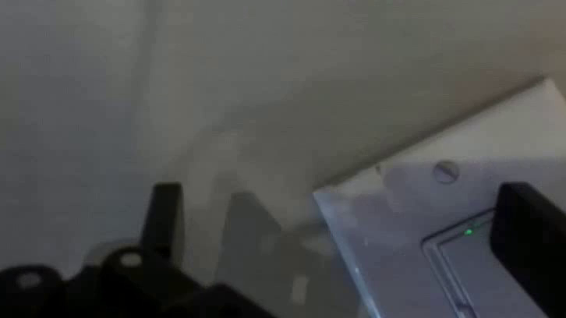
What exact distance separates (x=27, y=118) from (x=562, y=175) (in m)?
0.194

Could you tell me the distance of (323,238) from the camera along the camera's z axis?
19.5 cm

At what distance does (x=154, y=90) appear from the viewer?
216mm

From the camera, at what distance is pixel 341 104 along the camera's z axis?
19.9cm

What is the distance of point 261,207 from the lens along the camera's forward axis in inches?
7.92

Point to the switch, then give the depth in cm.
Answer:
(387, 234), 18.0 cm

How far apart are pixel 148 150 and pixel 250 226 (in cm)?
4.9

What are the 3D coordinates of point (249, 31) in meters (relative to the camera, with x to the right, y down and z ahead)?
(-0.013, -0.047, 0.210)

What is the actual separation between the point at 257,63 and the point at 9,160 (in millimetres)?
111

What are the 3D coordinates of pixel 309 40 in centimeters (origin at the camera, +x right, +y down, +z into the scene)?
(0.9, -4.2, 20.4)

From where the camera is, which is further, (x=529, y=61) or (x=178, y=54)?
(x=178, y=54)

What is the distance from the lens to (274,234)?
199mm

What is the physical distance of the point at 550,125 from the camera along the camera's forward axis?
173 millimetres

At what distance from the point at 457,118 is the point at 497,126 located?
14 mm

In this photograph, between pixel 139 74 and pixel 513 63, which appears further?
pixel 139 74

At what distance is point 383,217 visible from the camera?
181mm

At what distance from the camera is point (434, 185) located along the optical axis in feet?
0.584
